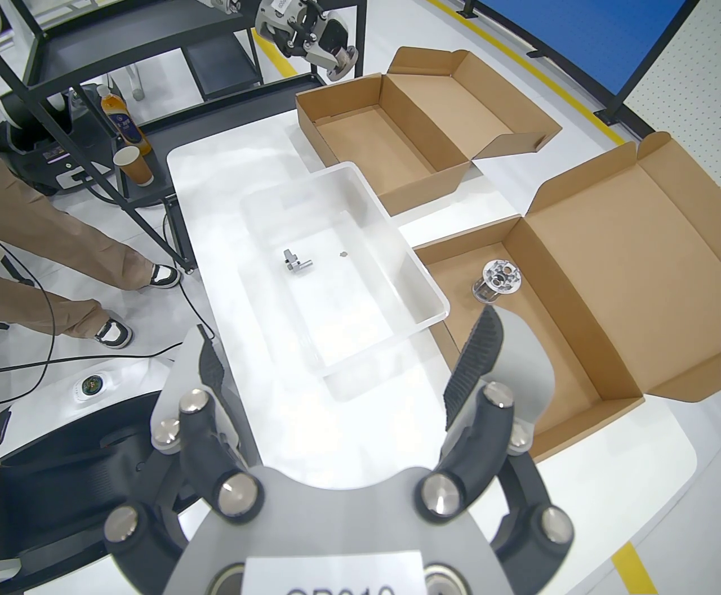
Which is more close to camera, pixel (436, 334) or pixel (479, 410)? Answer in a sentence.
I'd say pixel (479, 410).
Is pixel (123, 304) or pixel (414, 406) the nearer one? Answer in a sentence.
Pixel (414, 406) is in front.
need distance pixel (123, 304) to pixel (321, 27)
Give it in m. Answer in a sentence.
I'd say 1.220 m.
What is the distance between the camera and pixel (321, 27)? Give it in m. Tell me briefly.
Approximately 0.372 m.
Report the point-to-point distance between pixel (479, 410) and pixel (302, 399). Give it in m. Tell me briefly.
Just about 0.352 m.
